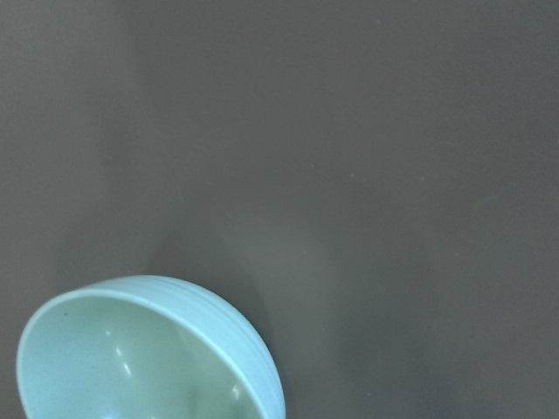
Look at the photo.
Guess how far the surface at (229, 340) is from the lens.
16.7 cm
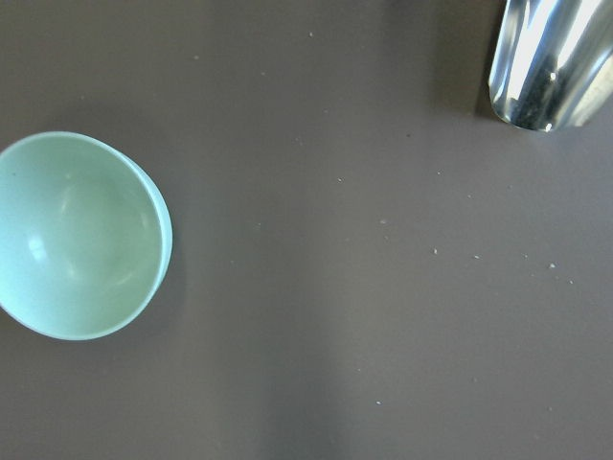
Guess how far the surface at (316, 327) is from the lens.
33.3 cm
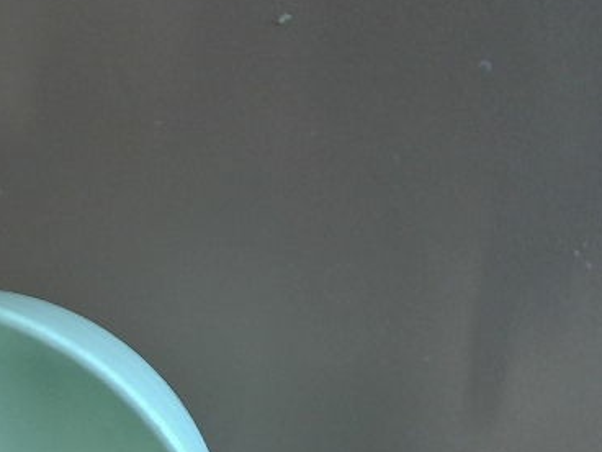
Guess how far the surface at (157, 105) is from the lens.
19.3 cm
